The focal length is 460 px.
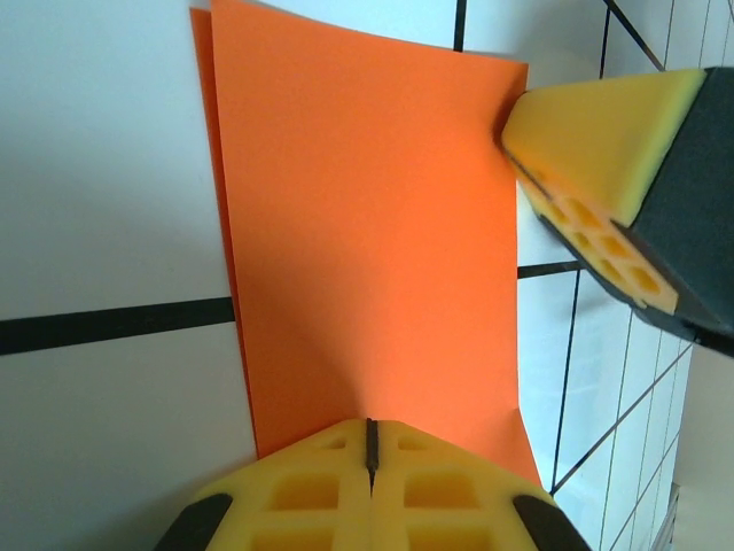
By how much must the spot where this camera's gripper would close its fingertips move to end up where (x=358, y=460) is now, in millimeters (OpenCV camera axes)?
(-2, -4, -20)

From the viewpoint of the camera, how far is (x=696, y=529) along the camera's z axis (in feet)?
1.820

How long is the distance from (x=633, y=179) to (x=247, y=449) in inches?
3.73

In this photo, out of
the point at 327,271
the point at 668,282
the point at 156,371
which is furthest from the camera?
the point at 668,282

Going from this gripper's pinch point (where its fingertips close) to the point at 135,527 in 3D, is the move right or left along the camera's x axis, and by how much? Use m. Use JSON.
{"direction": "left", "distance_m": 0.034}

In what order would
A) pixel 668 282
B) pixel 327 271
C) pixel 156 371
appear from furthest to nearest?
pixel 668 282, pixel 327 271, pixel 156 371

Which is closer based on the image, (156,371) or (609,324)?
(156,371)

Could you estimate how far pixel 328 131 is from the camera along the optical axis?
7.9cm

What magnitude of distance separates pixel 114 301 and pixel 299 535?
39 mm

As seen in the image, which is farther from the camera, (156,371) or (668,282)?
(668,282)

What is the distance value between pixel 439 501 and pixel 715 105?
0.096 m

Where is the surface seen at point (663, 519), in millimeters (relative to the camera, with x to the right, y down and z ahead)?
(321, 259, 484)

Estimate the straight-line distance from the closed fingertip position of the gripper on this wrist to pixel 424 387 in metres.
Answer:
0.024

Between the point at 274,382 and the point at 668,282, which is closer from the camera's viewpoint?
the point at 274,382

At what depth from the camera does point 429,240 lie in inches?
4.13

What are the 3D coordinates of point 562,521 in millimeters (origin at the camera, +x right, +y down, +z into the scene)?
(26, 32, 58)

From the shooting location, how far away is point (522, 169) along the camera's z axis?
0.123m

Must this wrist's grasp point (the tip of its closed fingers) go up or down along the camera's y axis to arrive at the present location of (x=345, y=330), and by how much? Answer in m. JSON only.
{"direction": "up", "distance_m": 0.024}

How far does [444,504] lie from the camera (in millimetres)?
73

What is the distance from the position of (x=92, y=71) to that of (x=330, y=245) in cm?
4.4

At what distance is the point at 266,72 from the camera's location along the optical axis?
6.8cm

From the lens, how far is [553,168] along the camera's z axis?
0.109 metres

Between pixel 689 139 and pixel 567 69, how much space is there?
6.5 cm

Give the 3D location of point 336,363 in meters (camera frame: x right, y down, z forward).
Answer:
(-0.005, 0.017, 0.088)

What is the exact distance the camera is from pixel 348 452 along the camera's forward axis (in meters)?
0.077

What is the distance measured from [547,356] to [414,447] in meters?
0.108

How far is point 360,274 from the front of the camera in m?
0.090
